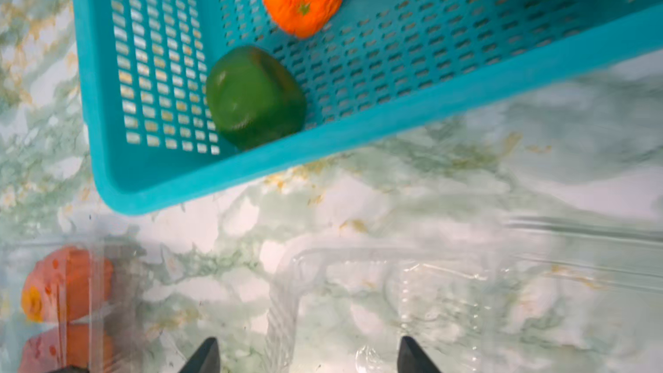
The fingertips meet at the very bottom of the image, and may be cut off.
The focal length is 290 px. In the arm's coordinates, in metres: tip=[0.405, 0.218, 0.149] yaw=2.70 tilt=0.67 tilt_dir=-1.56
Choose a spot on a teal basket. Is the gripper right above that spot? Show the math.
Teal basket: pixel (435, 42)
Spot straight below the gripper: (359, 282)
Gap right in the image ≈ 0.059 m
Gap up in the image ≈ 0.168 m
Image right, in the arm's axes = (cos(yaw), sin(yaw)) = (cos(2.70), sin(2.70)) = (-0.904, 0.427)
Image up, in the arm's axes = (-sin(yaw), cos(yaw)) = (-0.427, -0.904)
Move = gap right · image right + gap up · image up = 0.059 · (-0.904, 0.427) + 0.168 · (-0.427, -0.904) = (-0.125, -0.127) m
New position = tip + move = (0.405, 0.218) + (-0.125, -0.127) = (0.280, 0.091) m
Distance to move = √((-0.125)² + (-0.127)²) = 0.178 m
Lined up (within 0.02 m)? 0.178 ≥ 0.02, so no
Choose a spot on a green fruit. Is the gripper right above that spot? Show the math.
Green fruit: pixel (256, 96)
Spot straight below the gripper: (359, 282)
Gap right in the image ≈ -0.057 m
Gap up in the image ≈ 0.118 m
Image right, in the arm's axes = (cos(yaw), sin(yaw)) = (cos(2.70), sin(2.70)) = (-0.904, 0.427)
Image up, in the arm's axes = (-sin(yaw), cos(yaw)) = (-0.427, -0.904)
Move = gap right · image right + gap up · image up = -0.057 · (-0.904, 0.427) + 0.118 · (-0.427, -0.904) = (0.001, -0.131) m
New position = tip + move = (0.405, 0.218) + (0.001, -0.131) = (0.406, 0.087) m
Distance to move = √(0.001² + (-0.131)²) = 0.131 m
Lined up (within 0.02 m)? 0.131 ≥ 0.02, so no
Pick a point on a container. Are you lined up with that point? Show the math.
Container: pixel (558, 324)
Spot straight below the gripper: (359, 282)
Gap right in the image ≈ 0.121 m
Gap up in the image ≈ -0.016 m
Image right, in the arm's axes = (cos(yaw), sin(yaw)) = (cos(2.70), sin(2.70)) = (-0.904, 0.427)
Image up, in the arm's axes = (-sin(yaw), cos(yaw)) = (-0.427, -0.904)
Move = gap right · image right + gap up · image up = 0.121 · (-0.904, 0.427) + (-0.016) · (-0.427, -0.904) = (-0.103, 0.066) m
New position = tip + move = (0.405, 0.218) + (-0.103, 0.066) = (0.302, 0.284) m
Distance to move = √((-0.103)² + 0.066²) = 0.122 m
Lined up (within 0.02 m)? 0.122 ≥ 0.02, so no
